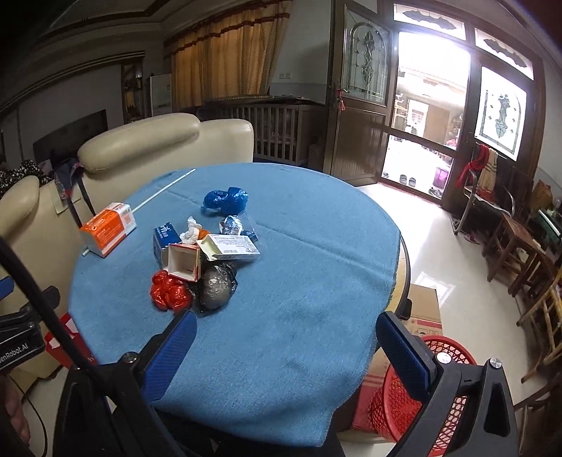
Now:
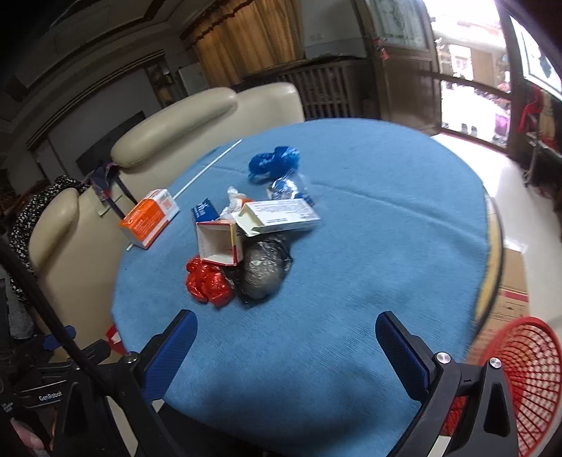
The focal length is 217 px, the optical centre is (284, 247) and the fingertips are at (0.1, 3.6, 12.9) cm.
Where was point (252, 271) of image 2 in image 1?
[210, 287]
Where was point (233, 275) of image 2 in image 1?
[193, 289]
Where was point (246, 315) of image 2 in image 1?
[200, 322]
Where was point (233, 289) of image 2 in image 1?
[193, 300]
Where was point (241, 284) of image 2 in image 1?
[200, 296]
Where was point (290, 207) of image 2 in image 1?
[239, 242]
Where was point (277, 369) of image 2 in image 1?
[228, 362]
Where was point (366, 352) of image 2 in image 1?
[293, 350]
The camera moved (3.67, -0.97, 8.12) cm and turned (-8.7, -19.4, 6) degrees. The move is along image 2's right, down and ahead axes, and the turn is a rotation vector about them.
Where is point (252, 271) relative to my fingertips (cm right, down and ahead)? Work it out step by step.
Match in image 1: (210, 287)
Lens distortion: too large to triangulate
Depth by eye ≈ 23.0 cm
Right of the camera = (x − centre x) × depth ÷ focal length = (252 − 284) × 23.0 ÷ 217 = -3.4 cm
Down from the camera = (y − centre y) × depth ÷ focal length = (271 − 247) × 23.0 ÷ 217 = 2.5 cm
Offset = (right, down, depth) − fingertips = (-3.4, 2.5, 23.0) − (0.1, 3.6, 12.9) = (-3.5, -1.1, 10.1) cm
If I closed now, would that point be between the fingertips? no
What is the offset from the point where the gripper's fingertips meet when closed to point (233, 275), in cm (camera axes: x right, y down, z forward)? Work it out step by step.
Match in image 1: (193, 289)
Lens distortion: too large to triangulate
Depth by eye ≈ 24.6 cm
Right of the camera ≈ -6.0 cm
Down from the camera ≈ 3.3 cm
Offset = (right, down, depth) − fingertips = (-6.0, 3.3, 24.6) − (0.1, 3.6, 12.9) = (-6.1, -0.3, 11.7) cm
If I closed now, would that point be between the fingertips? no
